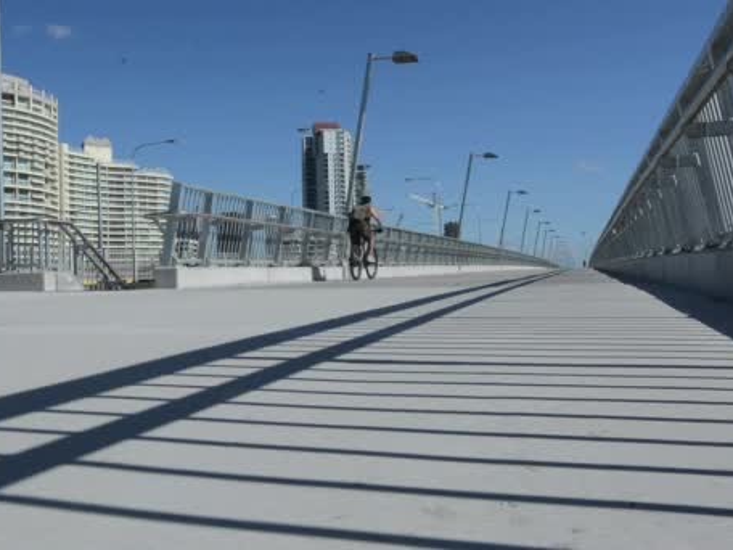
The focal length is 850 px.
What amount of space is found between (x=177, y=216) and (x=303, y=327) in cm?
1148

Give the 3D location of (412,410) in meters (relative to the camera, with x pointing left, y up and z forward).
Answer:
(-0.18, -0.54, 3.40)

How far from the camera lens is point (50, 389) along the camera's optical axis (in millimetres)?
3895

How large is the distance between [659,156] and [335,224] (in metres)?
16.6

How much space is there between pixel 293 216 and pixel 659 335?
1893 centimetres

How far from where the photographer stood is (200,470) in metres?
2.47

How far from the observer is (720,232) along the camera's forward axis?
10.3 meters

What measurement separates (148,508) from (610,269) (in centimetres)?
4165

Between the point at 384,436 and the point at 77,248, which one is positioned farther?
the point at 77,248

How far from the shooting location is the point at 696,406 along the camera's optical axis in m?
3.47

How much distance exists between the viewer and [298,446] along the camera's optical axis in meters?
2.78

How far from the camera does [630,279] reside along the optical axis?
22.6 meters

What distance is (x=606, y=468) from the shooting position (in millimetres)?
2491

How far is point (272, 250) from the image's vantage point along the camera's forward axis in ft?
77.0

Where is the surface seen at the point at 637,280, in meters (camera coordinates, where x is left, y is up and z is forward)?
(-6.48, -0.13, 20.61)

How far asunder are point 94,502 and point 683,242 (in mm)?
12639

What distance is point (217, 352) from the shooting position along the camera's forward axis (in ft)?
17.3

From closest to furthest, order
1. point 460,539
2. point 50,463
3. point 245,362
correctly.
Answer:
point 460,539, point 50,463, point 245,362

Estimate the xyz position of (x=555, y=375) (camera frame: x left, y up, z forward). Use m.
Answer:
(-0.95, -0.50, 4.30)

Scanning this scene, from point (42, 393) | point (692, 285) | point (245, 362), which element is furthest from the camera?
point (692, 285)

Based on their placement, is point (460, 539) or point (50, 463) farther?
point (50, 463)

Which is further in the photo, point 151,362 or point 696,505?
point 151,362

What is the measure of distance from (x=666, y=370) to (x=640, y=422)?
139 centimetres
